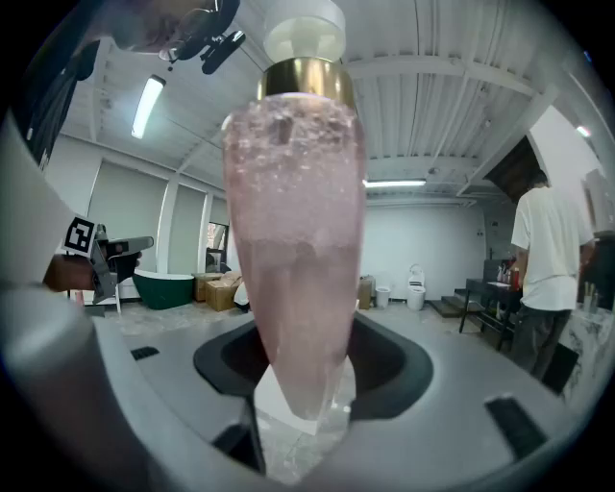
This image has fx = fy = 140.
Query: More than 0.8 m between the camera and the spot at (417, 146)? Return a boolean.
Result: true
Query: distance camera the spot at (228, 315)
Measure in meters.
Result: 2.145 m.
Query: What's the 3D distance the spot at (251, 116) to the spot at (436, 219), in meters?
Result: Just about 4.319 m.
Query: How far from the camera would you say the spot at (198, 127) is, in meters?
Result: Its depth is about 1.436 m.
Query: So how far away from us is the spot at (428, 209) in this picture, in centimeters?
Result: It's roughly 305.7 cm from the lens.
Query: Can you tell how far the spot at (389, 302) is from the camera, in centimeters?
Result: Close to 328.5 cm.
